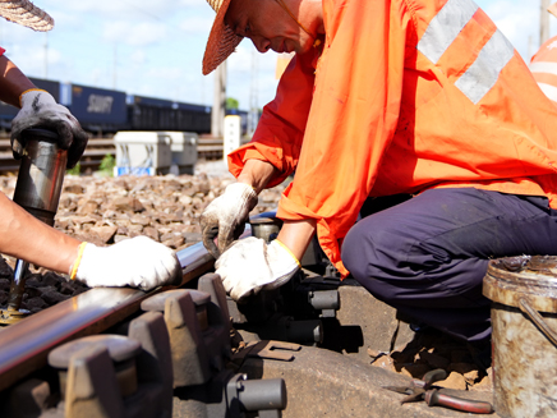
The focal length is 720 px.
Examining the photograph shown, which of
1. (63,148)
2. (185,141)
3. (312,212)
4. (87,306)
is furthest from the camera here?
(185,141)

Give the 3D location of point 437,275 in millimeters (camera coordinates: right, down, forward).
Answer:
(513, 213, 2396)

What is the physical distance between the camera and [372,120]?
7.66 feet

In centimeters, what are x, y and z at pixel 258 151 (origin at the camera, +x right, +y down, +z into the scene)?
(-9, -26, 330)

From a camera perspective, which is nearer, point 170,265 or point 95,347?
point 95,347

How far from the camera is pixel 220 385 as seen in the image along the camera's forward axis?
1895 millimetres

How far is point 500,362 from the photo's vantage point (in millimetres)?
2031

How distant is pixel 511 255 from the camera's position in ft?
8.19

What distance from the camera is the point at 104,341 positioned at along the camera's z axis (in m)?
1.42

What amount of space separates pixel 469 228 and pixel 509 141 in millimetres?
326

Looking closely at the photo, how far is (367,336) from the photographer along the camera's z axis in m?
3.09

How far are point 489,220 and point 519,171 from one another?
24 centimetres

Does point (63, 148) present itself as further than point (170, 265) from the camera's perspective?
Yes

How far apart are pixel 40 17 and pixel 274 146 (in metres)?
1.20

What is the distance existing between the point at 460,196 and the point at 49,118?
1.58 m

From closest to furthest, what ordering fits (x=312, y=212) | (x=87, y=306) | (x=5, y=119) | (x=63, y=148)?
(x=87, y=306) < (x=312, y=212) < (x=63, y=148) < (x=5, y=119)

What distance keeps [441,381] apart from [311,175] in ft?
2.83

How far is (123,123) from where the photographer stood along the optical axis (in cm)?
3367

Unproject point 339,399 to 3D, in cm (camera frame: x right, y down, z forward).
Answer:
(18, 56, 217)

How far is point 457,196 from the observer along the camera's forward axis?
8.18 feet

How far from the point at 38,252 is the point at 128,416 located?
0.83 metres

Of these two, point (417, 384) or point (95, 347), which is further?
point (417, 384)

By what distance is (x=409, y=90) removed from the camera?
8.47 feet
